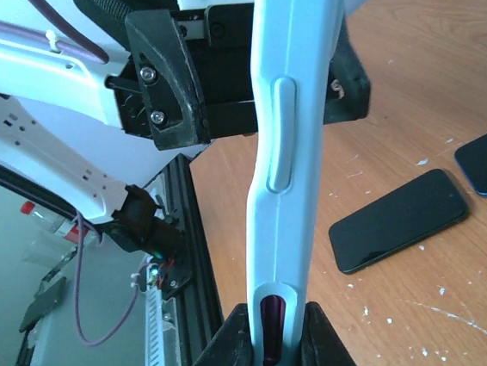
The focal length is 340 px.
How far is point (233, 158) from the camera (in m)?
0.67
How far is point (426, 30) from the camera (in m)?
0.51
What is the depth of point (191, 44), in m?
0.18
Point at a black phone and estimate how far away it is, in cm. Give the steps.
Position in the image: (428, 204)
Opposite edges: (333, 250), (457, 189)
Apparent size = sqrt((457 - 333)^2 + (250 - 189)^2) = 138 px
True size: about 14.5 cm
Depth = focal length * true size / apparent size = 340 * 14.5 / 138 = 35.7 cm
